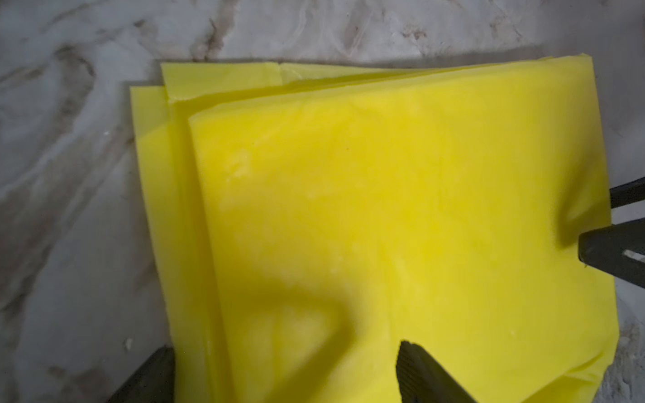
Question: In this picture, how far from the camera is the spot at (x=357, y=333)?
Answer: It's roughly 11.3cm from the lens.

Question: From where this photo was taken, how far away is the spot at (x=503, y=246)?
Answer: 15.4cm, roughly.

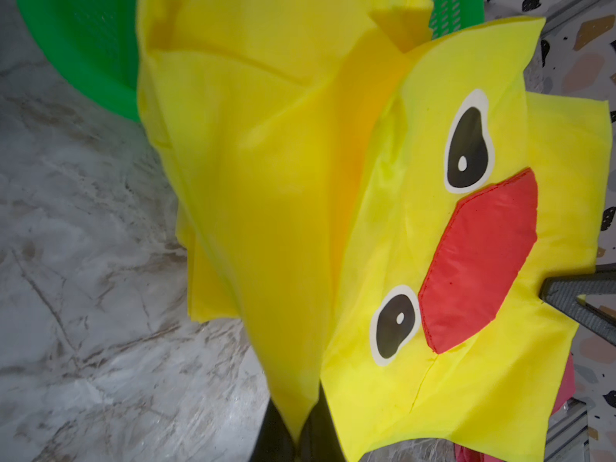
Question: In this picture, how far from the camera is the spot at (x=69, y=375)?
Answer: It's roughly 20.5cm from the lens.

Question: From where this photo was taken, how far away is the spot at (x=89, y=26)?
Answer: 15.9cm, roughly.

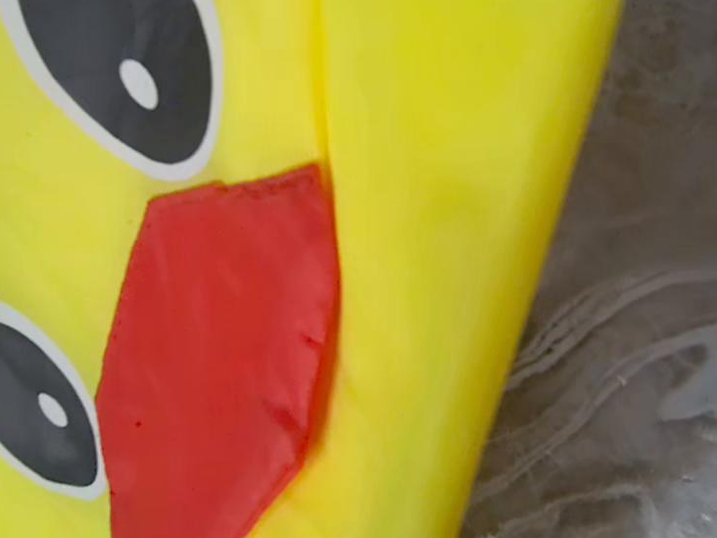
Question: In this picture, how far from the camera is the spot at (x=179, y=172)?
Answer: It's roughly 13.0cm from the lens.

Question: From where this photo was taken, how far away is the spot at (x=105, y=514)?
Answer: 18.6cm, roughly.

